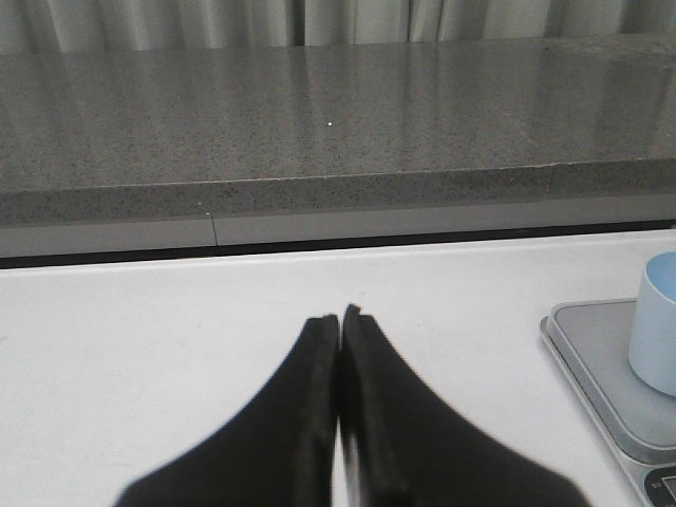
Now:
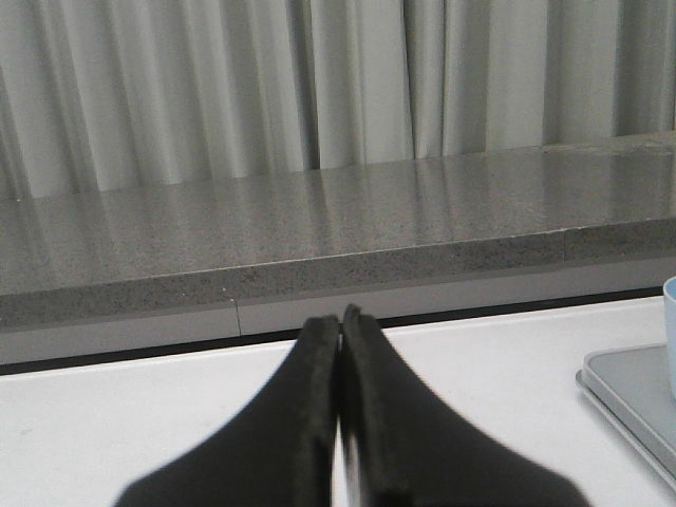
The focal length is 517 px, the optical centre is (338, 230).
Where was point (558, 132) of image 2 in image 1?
[562, 19]
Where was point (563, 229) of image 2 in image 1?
[553, 164]
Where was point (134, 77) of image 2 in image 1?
out of view
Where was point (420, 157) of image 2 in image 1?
[414, 41]
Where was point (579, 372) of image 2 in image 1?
[544, 319]
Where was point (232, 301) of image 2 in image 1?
[208, 215]
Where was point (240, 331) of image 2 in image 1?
[215, 241]
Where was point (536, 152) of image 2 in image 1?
[536, 47]
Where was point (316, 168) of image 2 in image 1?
[300, 44]
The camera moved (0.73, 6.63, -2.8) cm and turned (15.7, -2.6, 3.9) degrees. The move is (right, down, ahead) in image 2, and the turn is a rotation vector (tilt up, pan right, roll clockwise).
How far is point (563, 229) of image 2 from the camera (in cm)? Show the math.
Same point in image 1: (553, 164)
Lens distortion: small
With the camera's turn undone = (553, 164) rotated by (-15.7, 2.6, -3.9) degrees = (581, 291)
Shift in y = 291 - 229 = 62 px
Pixels from centre = 291 - 230 = 61 px
Depth = (focal length * move down - pixels from centre * move ahead) / shift = (517 * 6.63 - 61 * (-2.8)) / 62 = (3427.71 - (-170.8)) / 62 = 3598.51 / 62 = 58.0 cm
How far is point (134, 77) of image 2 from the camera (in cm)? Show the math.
Same point in image 1: out of view, so can't triangulate
Depth ~ 109.6 cm
